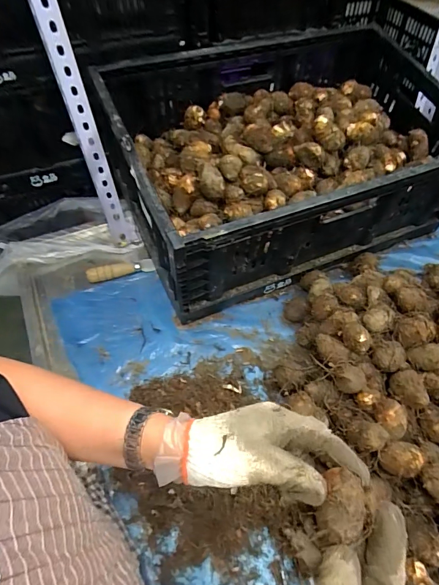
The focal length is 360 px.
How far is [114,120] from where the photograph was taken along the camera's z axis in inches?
23.45

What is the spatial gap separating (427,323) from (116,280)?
553 mm

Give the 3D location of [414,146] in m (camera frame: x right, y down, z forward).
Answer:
(0.385, -0.286, 0.714)

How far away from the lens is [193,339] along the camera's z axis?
0.64 meters

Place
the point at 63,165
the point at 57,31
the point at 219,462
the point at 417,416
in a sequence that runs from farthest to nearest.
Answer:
the point at 63,165
the point at 57,31
the point at 417,416
the point at 219,462

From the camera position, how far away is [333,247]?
0.68 metres

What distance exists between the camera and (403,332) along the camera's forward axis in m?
0.51

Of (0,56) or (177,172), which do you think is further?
(0,56)

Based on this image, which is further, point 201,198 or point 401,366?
point 201,198

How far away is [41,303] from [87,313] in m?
0.09

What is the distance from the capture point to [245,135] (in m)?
0.65

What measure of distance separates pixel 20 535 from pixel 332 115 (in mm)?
742

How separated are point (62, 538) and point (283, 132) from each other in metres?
0.67

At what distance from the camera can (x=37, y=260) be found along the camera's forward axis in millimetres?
749

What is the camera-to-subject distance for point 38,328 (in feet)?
2.18

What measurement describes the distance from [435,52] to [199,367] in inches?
30.22

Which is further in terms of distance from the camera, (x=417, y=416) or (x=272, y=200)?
(x=272, y=200)

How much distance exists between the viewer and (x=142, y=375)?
602mm

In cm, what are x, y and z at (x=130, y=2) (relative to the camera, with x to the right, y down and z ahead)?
(-19.2, -63.1, 86.5)

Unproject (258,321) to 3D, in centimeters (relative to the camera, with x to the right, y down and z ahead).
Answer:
(7.3, 5.4, 66.0)

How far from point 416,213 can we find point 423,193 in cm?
6.3

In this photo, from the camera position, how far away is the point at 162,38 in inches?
34.80

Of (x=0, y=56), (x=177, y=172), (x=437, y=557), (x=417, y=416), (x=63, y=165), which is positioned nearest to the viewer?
(x=437, y=557)
